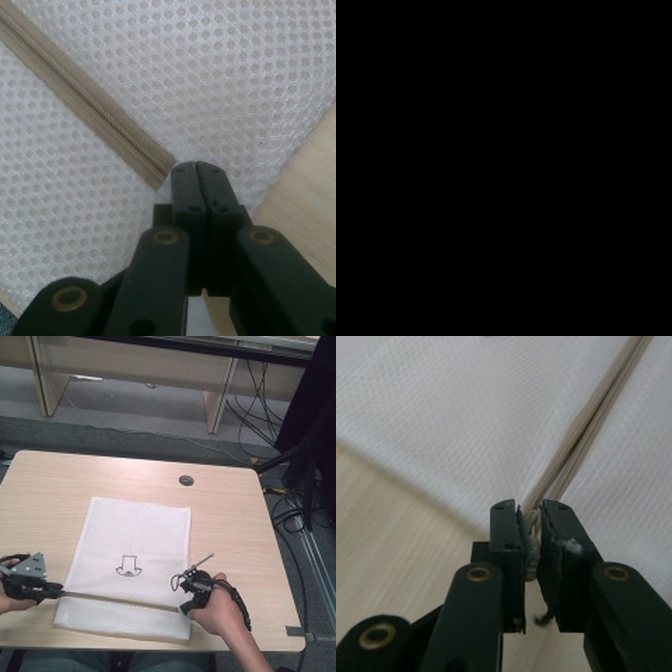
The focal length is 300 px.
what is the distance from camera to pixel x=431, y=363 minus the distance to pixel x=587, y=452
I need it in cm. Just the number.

2.6

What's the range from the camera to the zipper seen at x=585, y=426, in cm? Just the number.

17.6

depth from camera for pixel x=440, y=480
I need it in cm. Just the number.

16.3

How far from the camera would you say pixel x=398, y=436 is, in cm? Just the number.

17.4

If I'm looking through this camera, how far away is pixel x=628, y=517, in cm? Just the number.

15.9

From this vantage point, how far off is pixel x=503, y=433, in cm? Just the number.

17.6

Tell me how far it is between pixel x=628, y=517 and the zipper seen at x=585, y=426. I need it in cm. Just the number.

5.7

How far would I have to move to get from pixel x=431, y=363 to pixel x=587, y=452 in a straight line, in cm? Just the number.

11.6

